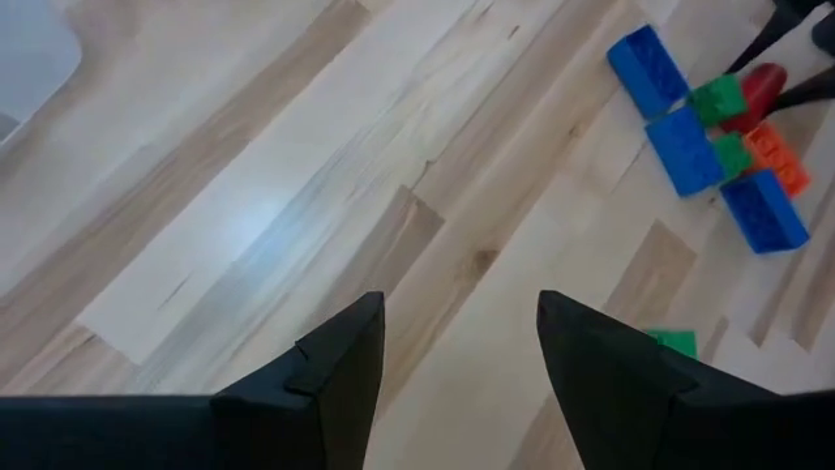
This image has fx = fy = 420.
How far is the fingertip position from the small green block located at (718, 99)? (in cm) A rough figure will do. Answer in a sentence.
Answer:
The Euclidean distance from the gripper fingertips to the small green block located at (718, 99) is 35 cm.
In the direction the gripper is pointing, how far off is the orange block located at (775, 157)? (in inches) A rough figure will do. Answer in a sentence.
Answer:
The gripper's remaining advance to be level with the orange block located at (775, 157) is 10 in.
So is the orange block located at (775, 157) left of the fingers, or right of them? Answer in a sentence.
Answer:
The orange block located at (775, 157) is positioned to the gripper's right.
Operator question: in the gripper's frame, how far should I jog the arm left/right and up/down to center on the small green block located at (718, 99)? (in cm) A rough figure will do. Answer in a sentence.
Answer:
To line the gripper up with the small green block located at (718, 99) in its own frame, it should move 23 cm right and 5 cm up.
